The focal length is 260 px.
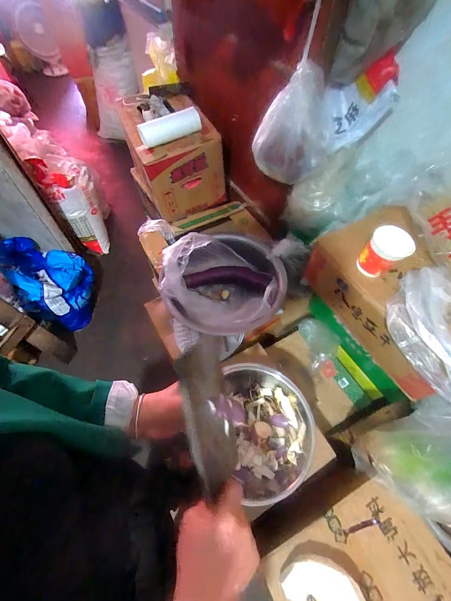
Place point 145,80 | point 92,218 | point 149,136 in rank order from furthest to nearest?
point 92,218 > point 145,80 > point 149,136

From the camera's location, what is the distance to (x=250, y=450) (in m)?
0.54

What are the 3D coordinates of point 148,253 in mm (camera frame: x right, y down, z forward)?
(-278, -170, 954)

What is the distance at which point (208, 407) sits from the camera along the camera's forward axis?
0.32 m

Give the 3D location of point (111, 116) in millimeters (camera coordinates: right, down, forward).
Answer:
(-971, -1577, 2237)

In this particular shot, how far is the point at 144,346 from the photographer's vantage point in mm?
1411

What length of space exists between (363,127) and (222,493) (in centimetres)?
77.8

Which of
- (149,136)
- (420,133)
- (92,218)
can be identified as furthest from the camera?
(92,218)

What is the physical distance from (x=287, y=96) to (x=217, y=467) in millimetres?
729

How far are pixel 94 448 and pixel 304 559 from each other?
384mm

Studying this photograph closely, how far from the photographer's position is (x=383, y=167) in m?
0.68

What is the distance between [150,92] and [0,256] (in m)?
0.99

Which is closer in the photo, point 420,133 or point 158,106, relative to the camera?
point 420,133

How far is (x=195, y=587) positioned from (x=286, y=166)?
774 millimetres

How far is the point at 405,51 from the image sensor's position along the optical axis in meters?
0.54

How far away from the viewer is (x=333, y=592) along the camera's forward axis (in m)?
0.40

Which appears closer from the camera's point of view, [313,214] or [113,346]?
[313,214]

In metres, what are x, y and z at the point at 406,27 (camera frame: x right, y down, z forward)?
(0.340, -0.514, 0.497)

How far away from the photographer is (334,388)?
74.5 cm

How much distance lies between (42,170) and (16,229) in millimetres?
336

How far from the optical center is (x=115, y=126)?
7.445 ft

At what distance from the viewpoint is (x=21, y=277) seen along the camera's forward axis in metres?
1.14

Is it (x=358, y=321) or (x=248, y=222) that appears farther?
(x=248, y=222)
